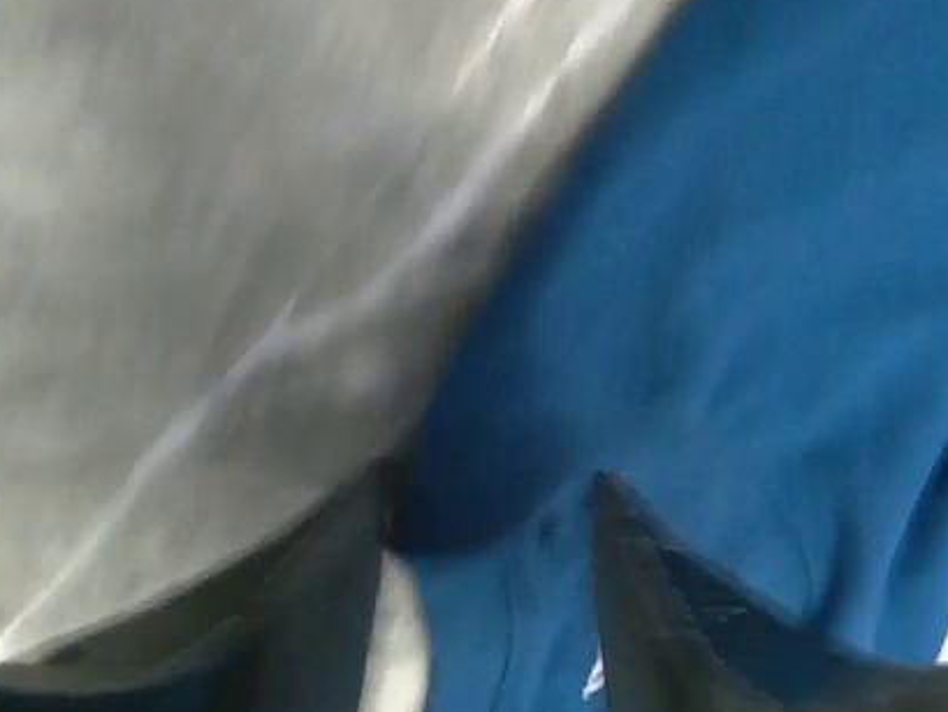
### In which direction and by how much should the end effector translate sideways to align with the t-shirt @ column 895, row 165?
7.2 cm right

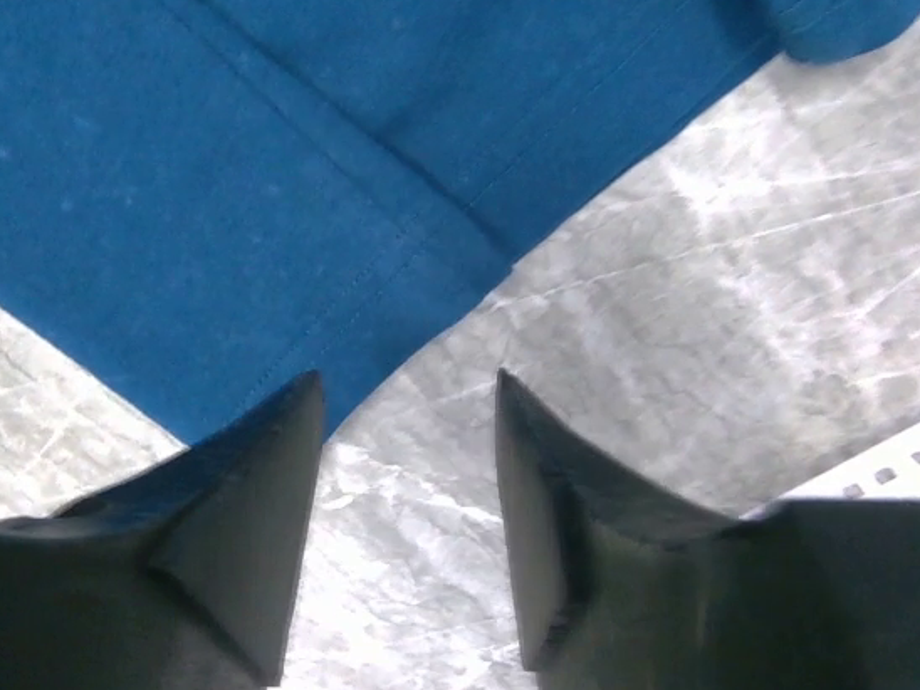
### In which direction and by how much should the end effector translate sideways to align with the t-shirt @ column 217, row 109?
4.3 cm left

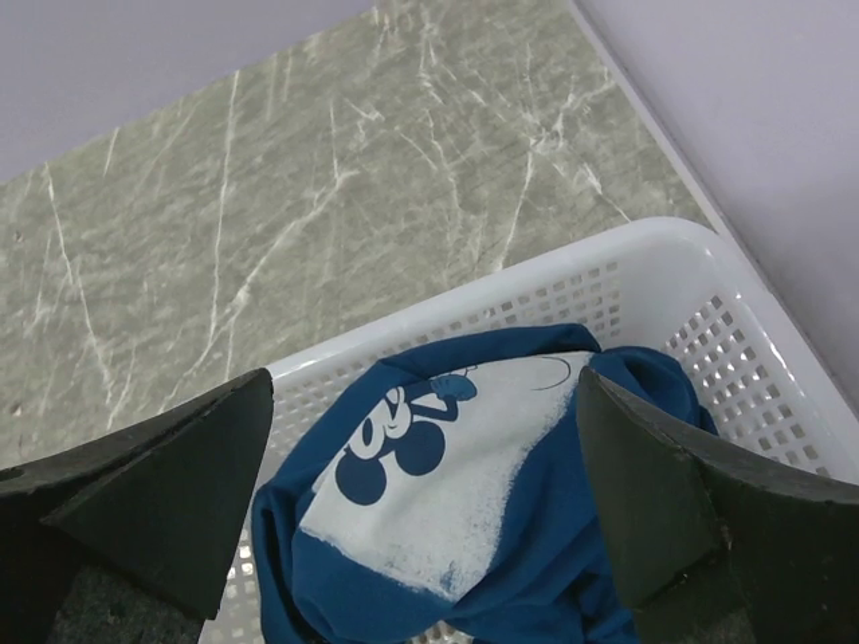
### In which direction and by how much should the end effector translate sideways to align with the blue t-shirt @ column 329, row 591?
4.9 cm left

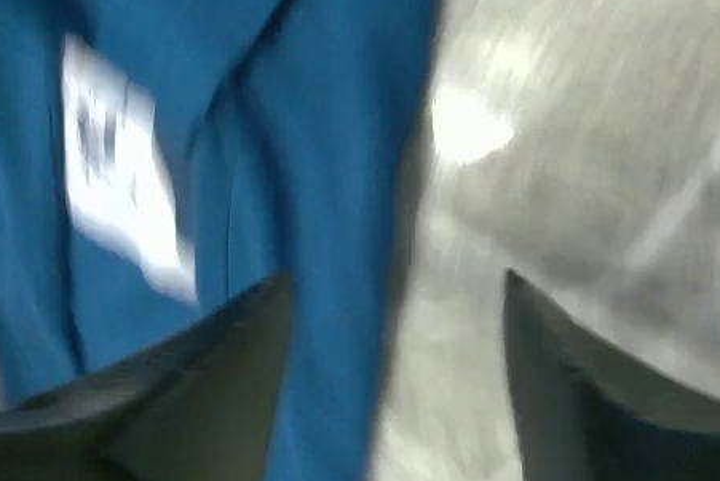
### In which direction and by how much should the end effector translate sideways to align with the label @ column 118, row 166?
11.0 cm left

